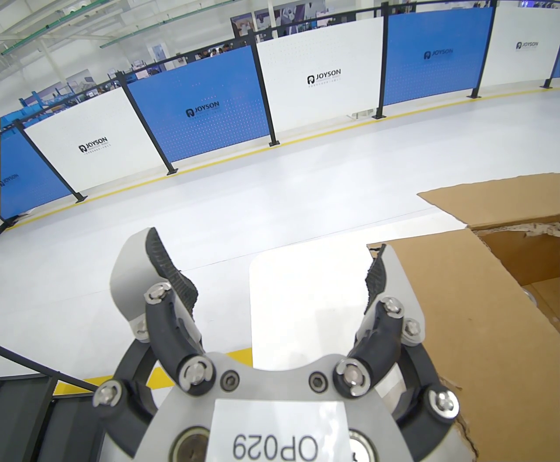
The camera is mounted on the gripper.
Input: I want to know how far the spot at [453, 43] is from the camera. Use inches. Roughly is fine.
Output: 88 inches
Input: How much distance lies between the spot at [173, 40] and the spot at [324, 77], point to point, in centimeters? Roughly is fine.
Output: 753 centimeters
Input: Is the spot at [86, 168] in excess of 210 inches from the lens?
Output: No
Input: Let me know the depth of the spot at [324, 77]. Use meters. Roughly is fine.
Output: 2.34 meters
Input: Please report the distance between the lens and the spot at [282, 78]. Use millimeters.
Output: 2301 millimeters
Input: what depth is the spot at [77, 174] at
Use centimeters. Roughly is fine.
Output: 259 centimeters
